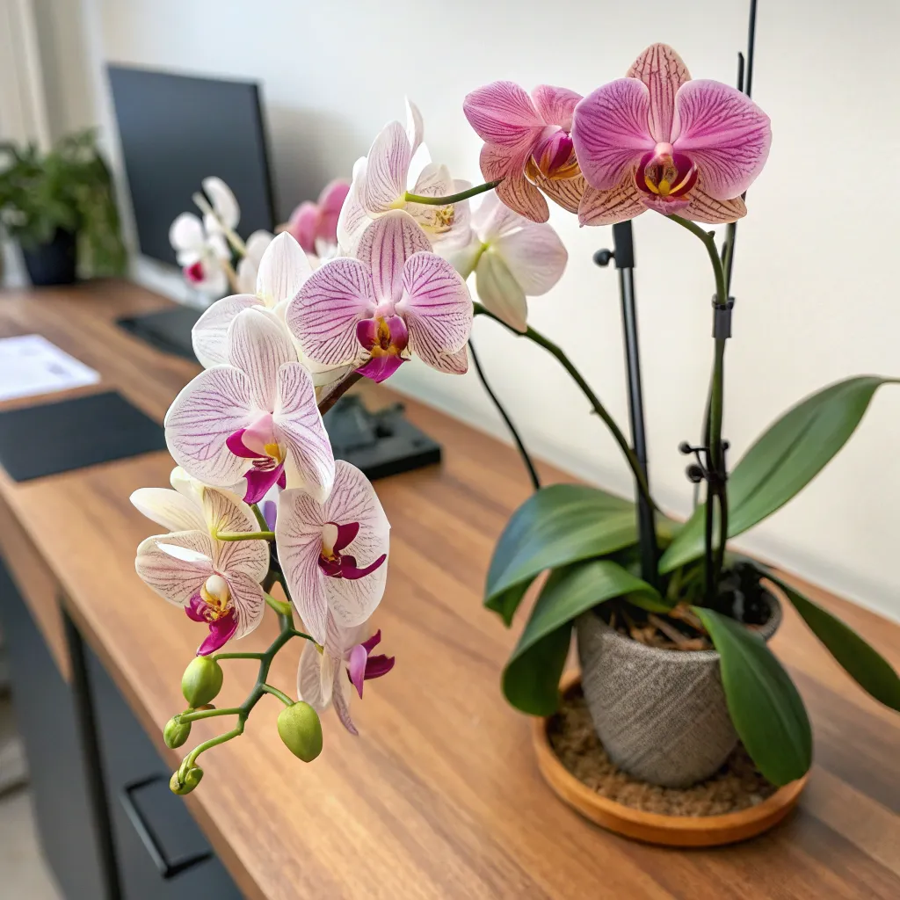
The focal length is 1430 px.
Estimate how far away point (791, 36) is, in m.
1.136
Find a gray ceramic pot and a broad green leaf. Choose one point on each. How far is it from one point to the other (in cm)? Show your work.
Gray ceramic pot: at (657, 703), depth ≈ 96.8 cm
Broad green leaf: at (782, 461), depth ≈ 99.6 cm
Offset across the image ≈ 18.7 cm
Depth offset = 99.6 − 96.8 = 2.8 cm
Straight-line distance = √(offset across the image² + depth offset²) = √(18.7² + 2.8²) = 18.9 cm
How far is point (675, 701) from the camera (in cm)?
96.4
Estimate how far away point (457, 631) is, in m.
1.198
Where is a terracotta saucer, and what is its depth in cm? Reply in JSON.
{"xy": [656, 820], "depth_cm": 98.0}
